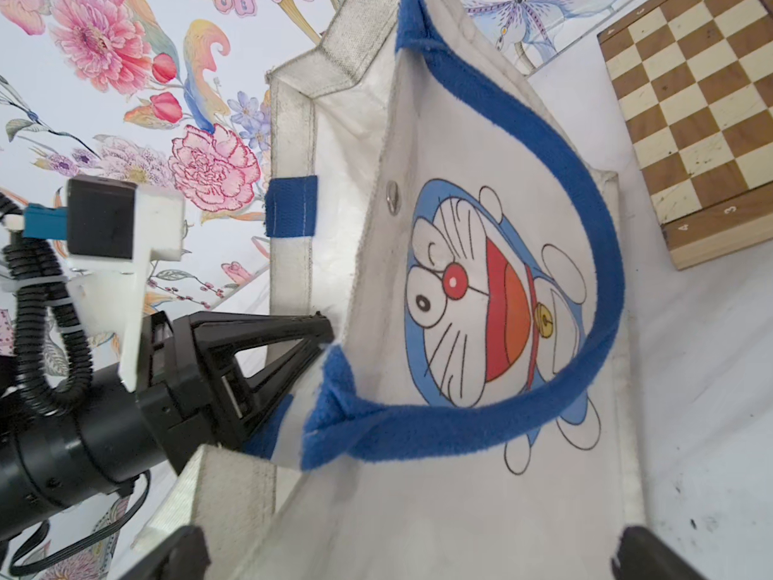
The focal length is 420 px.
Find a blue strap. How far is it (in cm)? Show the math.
Location: (290, 191)
Edges: (291, 177), (292, 237)
Apparent span = √((292 − 291)² + (237 − 177)²) = 60 px
Physical span ≈ 3.7 cm
Distance from the camera = focal length × physical span ÷ apparent span = 420 × 3.7 ÷ 60 = 25.9 cm
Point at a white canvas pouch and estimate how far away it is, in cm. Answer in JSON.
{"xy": [488, 278], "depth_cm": 19.3}
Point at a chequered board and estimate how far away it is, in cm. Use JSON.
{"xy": [732, 115], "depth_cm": 28.2}
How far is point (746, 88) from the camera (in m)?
0.283
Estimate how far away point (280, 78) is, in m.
0.275
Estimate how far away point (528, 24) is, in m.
0.494
